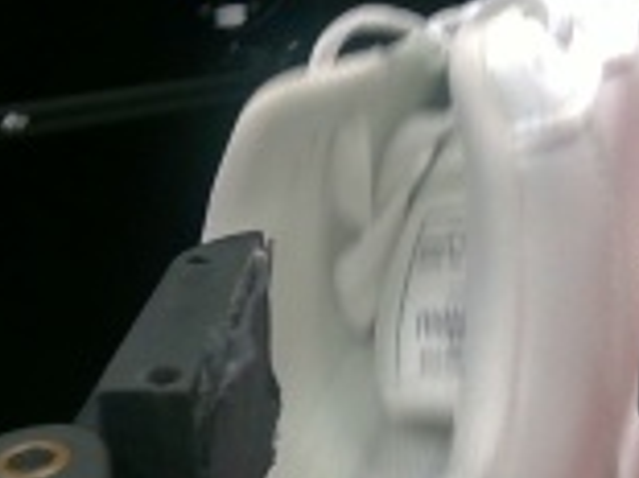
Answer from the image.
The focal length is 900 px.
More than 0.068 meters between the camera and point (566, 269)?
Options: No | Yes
Yes
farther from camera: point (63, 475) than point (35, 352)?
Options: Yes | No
No
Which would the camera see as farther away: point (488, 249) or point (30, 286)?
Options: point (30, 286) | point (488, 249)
point (30, 286)
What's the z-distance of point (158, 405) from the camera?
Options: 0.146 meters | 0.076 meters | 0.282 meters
0.076 meters
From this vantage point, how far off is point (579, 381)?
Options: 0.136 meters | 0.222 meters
0.136 meters
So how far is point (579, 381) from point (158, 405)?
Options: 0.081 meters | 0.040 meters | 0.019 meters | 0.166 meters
0.081 meters
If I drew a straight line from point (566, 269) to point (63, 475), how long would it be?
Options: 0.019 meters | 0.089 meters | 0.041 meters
0.089 meters
